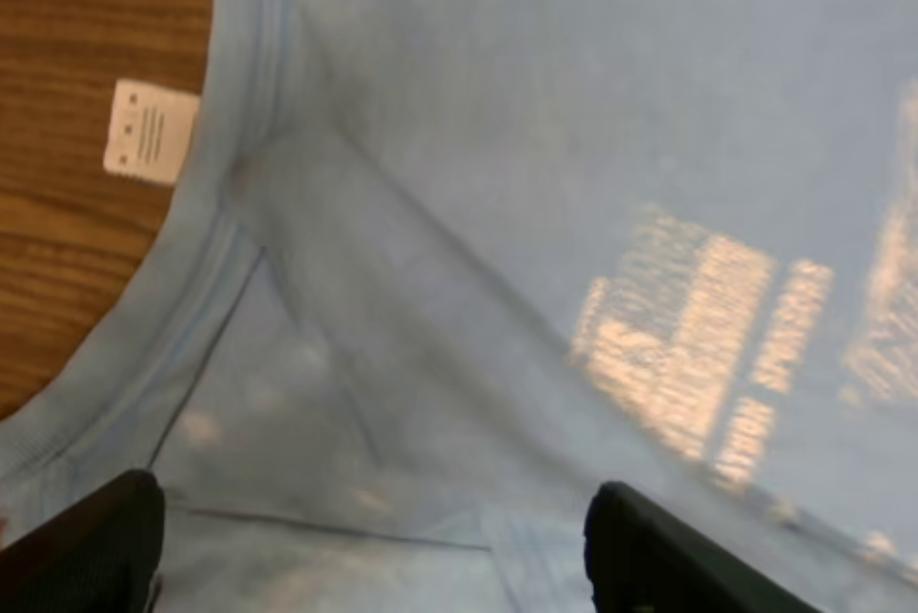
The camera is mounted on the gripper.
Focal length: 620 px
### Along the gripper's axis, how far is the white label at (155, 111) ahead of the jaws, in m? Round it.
0.11 metres.

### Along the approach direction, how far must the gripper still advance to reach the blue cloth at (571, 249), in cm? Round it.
11 centimetres.

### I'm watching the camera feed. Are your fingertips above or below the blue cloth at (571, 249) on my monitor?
Below.

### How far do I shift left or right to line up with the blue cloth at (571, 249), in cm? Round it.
6 centimetres right.

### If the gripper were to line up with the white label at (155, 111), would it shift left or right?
Left.

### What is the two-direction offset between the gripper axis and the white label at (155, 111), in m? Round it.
0.06 metres left, 0.04 metres up.

